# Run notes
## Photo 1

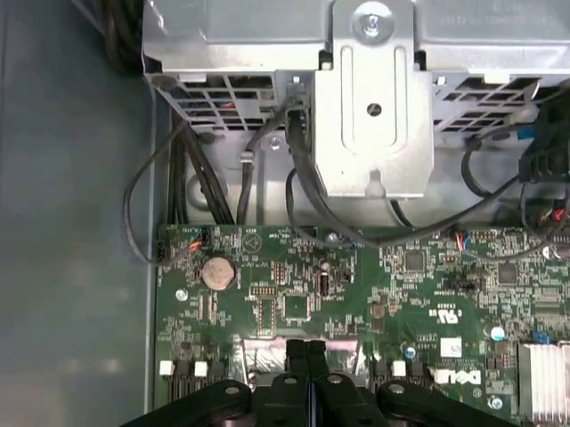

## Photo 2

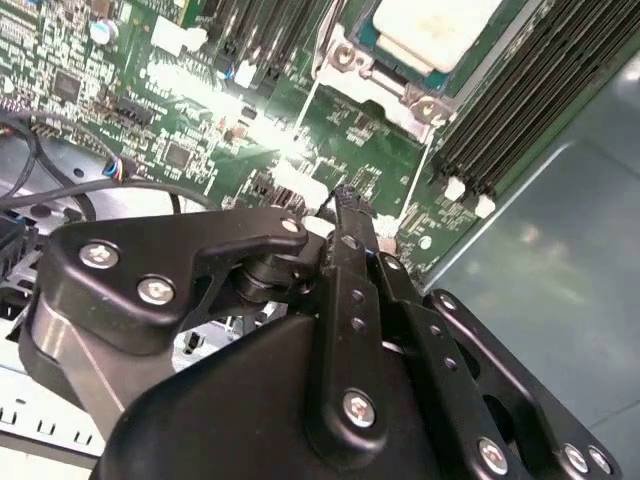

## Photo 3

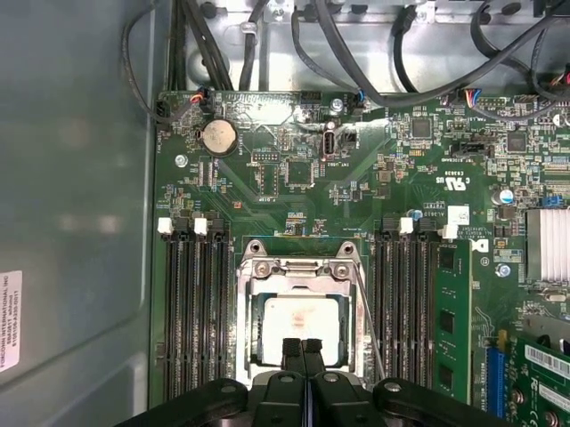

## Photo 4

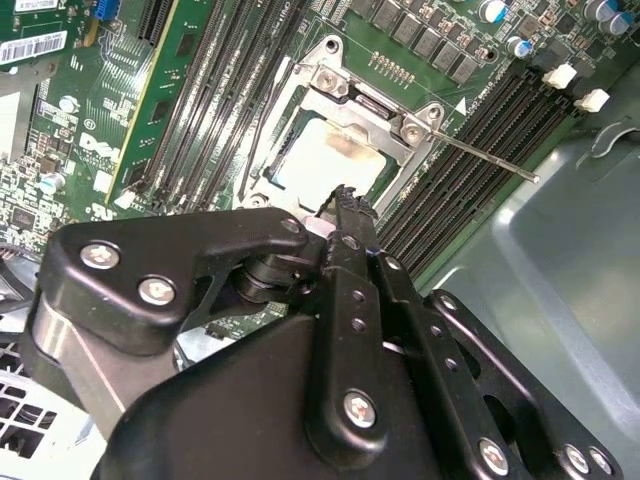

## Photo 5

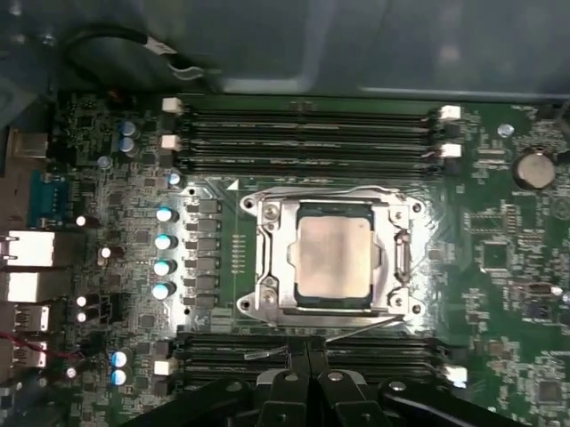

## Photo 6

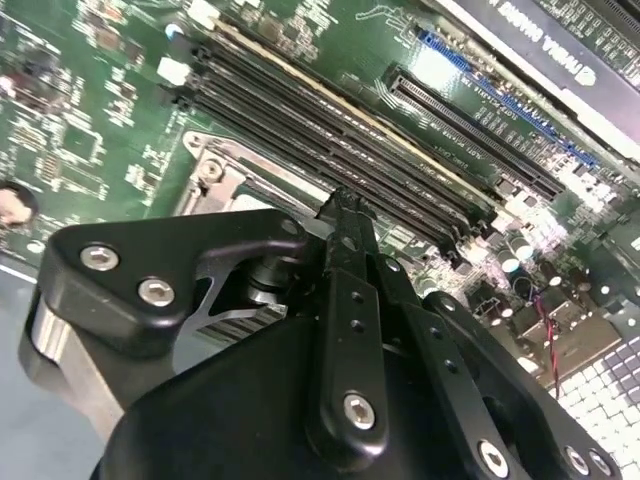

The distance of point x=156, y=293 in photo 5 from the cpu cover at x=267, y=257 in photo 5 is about 0.062 metres.
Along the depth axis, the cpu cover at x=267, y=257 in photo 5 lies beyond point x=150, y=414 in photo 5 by 0.098 metres.
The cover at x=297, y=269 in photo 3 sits 0.206 metres from the camera.
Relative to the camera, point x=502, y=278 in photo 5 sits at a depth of 0.196 metres.
